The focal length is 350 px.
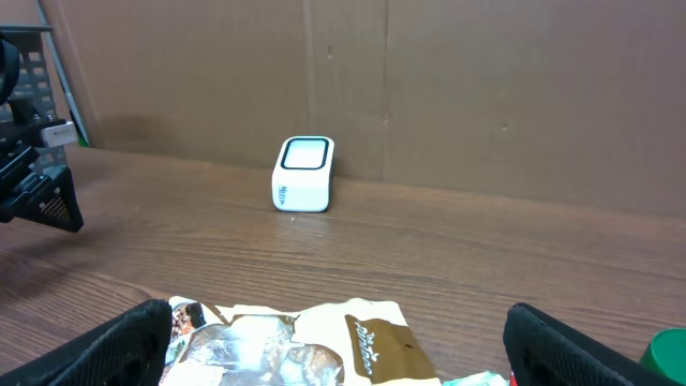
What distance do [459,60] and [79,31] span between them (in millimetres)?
860

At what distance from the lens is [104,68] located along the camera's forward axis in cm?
82.5

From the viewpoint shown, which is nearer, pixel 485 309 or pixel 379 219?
pixel 485 309

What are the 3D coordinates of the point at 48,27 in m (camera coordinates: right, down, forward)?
(-0.472, -0.266, 0.559)

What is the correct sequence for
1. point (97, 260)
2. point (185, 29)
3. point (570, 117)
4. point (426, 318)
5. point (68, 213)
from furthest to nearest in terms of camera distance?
point (185, 29) > point (570, 117) > point (97, 260) > point (68, 213) > point (426, 318)

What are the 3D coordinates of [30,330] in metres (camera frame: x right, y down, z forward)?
(-0.305, 0.137, 0.340)

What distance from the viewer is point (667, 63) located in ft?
1.44

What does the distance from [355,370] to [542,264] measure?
0.28 meters

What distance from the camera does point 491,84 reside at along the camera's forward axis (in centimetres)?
52.2

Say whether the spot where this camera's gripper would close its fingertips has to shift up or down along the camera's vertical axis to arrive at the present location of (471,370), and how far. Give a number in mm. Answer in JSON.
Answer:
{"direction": "down", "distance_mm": 114}

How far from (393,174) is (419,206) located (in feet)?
0.35

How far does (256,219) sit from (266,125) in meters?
0.25

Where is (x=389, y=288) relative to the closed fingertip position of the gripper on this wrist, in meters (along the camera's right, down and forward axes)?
(0.055, 0.072, 0.286)

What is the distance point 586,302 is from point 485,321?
11.4 centimetres

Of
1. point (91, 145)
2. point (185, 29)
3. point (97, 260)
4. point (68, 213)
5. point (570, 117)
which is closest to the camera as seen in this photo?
point (68, 213)

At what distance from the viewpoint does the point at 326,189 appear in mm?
528

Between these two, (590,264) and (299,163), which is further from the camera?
(299,163)

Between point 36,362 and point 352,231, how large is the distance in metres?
0.44

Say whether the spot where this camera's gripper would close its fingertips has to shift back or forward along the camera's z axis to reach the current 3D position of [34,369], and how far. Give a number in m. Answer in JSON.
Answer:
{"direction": "back", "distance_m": 0.036}

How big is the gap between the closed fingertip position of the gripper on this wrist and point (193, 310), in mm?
274

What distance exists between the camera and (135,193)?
0.64m

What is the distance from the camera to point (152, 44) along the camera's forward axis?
0.74 meters

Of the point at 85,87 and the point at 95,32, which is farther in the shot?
the point at 85,87

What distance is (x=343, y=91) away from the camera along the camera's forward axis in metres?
0.61

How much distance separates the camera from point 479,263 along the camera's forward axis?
1.374ft

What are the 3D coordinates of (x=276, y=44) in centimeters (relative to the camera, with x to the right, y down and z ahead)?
(-11.6, -26.5, 62.6)

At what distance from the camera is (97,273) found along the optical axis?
420mm
